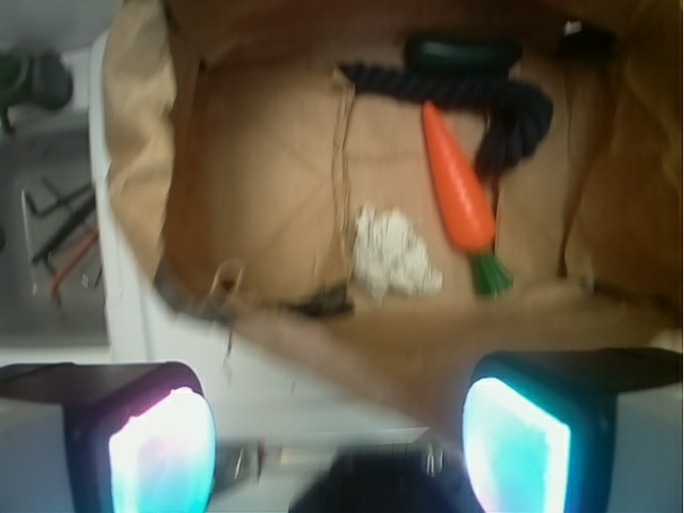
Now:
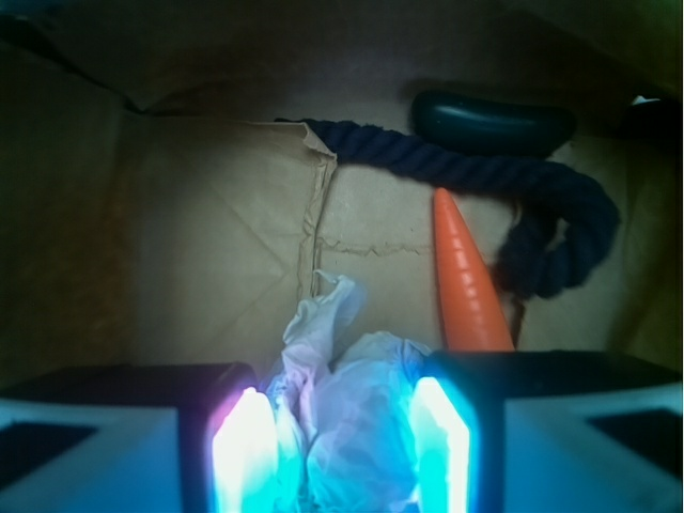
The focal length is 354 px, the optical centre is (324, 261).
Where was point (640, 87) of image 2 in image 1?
[564, 17]
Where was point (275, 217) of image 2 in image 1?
[311, 140]
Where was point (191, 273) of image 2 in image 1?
[253, 188]
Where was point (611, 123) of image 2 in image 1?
[551, 47]
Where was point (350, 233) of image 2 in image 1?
[367, 146]
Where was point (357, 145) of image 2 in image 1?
[367, 80]
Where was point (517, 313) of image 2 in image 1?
[495, 195]
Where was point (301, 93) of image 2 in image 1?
[322, 44]
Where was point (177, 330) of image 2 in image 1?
[248, 231]
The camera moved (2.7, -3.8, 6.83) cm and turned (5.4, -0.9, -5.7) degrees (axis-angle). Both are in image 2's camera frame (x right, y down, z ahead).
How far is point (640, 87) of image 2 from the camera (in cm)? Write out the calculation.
In image 1: (564, 17)
Lens distortion: too large to triangulate
Depth ≈ 13.2 cm
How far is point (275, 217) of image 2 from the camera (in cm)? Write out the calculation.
In image 1: (311, 140)
Lens distortion: small
Without the rotation = (311, 140) rotated by (-5.4, 0.9, 5.7) degrees = (327, 176)
Shift in x = 327 - 275 = 52 px
Pixels from centre = 327 - 324 = 3 px
Depth = (focal length * move right - pixels from centre * move ahead) / shift = (354 * 2.7 - 3 * 6.83) / 52 = (955.8 - 20.49) / 52 = 935.31 / 52 = 18.0 cm
